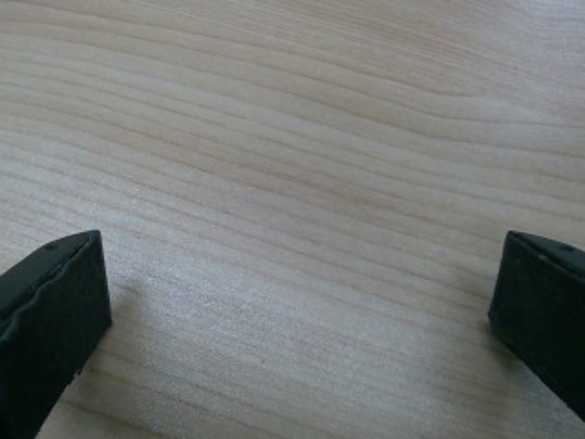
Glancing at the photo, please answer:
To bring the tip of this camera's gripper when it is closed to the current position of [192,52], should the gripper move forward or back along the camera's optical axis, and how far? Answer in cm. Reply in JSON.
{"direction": "forward", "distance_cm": 2.1}

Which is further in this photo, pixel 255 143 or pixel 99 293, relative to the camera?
pixel 255 143

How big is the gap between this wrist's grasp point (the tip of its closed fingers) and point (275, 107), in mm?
44

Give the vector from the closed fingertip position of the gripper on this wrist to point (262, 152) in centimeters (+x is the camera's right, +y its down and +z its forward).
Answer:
(-1.0, -2.6, 0.3)

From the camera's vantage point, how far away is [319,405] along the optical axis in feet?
0.284

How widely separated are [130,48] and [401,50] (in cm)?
9.3

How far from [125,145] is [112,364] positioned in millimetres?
62

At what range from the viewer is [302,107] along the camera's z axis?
0.410 feet

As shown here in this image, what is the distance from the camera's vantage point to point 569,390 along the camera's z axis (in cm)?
7.1

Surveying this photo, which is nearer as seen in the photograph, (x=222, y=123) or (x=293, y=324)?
(x=293, y=324)

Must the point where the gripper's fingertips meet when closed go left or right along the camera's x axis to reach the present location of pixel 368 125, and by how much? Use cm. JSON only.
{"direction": "right", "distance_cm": 2.2}

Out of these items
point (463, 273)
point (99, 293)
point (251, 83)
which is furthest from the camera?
point (251, 83)

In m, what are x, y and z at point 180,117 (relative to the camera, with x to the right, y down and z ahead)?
(-0.035, -0.031, 0.121)

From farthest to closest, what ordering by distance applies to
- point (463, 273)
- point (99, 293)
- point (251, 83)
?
point (251, 83), point (463, 273), point (99, 293)

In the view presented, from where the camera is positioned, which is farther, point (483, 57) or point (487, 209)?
point (483, 57)

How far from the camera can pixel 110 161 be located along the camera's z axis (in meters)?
0.112

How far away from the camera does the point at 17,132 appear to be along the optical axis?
11.5 centimetres

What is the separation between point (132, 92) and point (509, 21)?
0.136 meters

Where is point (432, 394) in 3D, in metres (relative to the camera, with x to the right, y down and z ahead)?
(0.030, 0.038, 0.089)

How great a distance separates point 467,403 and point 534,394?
15 mm

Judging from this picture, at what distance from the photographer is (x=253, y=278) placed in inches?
3.88

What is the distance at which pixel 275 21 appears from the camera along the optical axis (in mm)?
143

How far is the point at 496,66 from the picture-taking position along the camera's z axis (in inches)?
5.41

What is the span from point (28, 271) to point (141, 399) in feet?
0.130

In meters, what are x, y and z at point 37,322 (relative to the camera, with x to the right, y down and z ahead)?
(-0.039, 0.016, 0.058)

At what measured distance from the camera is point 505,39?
0.473 feet
